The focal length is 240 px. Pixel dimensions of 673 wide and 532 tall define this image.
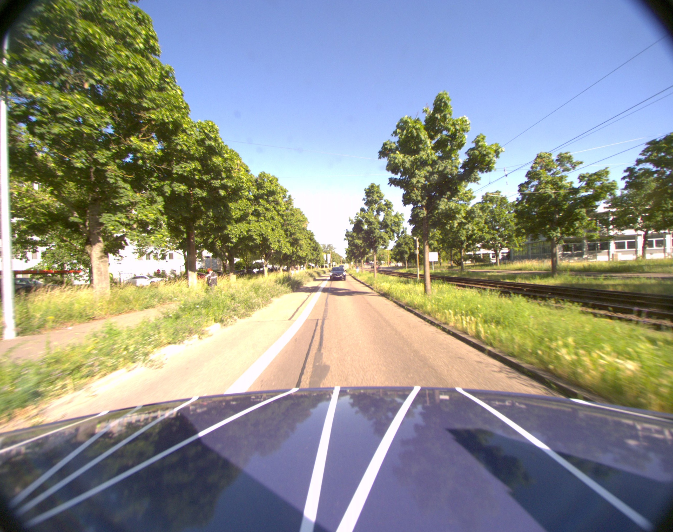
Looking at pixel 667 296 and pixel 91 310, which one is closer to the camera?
pixel 91 310

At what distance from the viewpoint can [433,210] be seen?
10352 mm

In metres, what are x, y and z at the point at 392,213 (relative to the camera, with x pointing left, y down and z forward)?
(-5.05, -5.02, 21.74)

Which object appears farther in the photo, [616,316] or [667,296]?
[667,296]

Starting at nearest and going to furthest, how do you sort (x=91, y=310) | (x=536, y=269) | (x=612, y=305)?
(x=91, y=310) < (x=612, y=305) < (x=536, y=269)

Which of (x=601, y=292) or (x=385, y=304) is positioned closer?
(x=385, y=304)

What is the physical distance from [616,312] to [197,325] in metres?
12.6

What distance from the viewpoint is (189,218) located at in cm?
1398

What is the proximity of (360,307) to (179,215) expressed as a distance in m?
8.74

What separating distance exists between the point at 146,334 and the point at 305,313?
4.74 m

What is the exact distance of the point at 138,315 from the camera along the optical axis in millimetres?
8584

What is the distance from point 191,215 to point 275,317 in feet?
27.4

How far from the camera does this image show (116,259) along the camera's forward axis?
362 inches

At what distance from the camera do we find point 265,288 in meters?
11.0

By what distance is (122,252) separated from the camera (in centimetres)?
964

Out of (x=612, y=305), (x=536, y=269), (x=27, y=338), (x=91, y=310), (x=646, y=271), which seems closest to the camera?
(x=27, y=338)

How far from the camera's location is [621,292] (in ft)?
35.5

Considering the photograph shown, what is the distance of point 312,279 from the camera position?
1064 inches

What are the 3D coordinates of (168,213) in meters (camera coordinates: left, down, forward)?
(7.16, -2.32, 9.99)

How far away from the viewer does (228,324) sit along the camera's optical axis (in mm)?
6524

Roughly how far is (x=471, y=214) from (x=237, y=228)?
14.6m

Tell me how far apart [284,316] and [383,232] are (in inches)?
699

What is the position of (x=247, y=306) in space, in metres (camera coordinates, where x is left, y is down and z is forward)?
(3.18, 1.31, 8.30)
